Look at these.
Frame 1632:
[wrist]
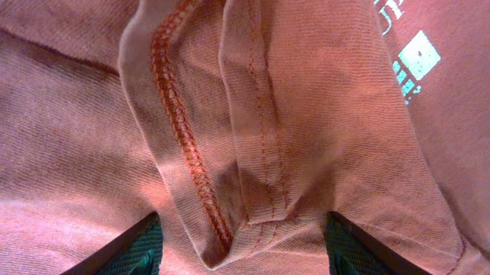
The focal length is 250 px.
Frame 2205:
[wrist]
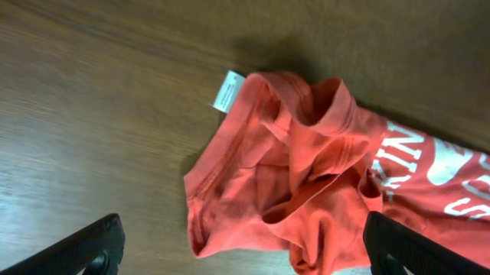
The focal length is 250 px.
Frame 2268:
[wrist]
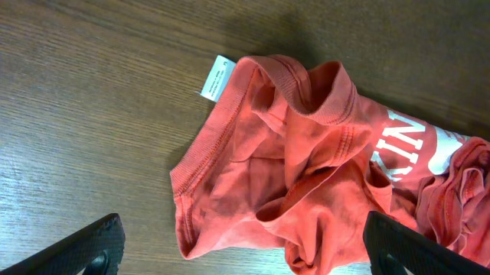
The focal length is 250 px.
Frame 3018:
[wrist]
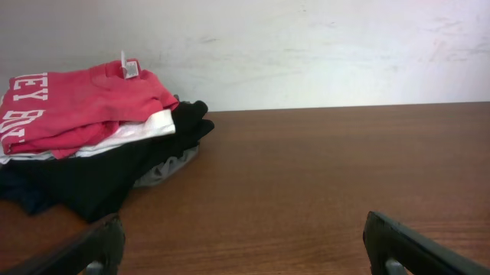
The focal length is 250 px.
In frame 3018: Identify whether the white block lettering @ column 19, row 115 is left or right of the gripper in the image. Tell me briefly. The white block lettering @ column 19, row 115? left.
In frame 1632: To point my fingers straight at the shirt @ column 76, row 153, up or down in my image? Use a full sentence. Shift up, then it points at the shirt @ column 76, row 153.
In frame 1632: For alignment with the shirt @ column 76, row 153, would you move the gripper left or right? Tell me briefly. For the shirt @ column 76, row 153, it's left.
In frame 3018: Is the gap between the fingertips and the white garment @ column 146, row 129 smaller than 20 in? yes
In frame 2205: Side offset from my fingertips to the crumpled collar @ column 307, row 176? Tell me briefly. About 2.0 in right.
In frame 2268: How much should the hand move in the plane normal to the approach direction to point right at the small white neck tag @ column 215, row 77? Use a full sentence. Move 0.9 in left and 1.2 in up to align with the small white neck tag @ column 215, row 77.
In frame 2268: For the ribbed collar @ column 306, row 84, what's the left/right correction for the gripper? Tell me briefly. About 1.6 in right.
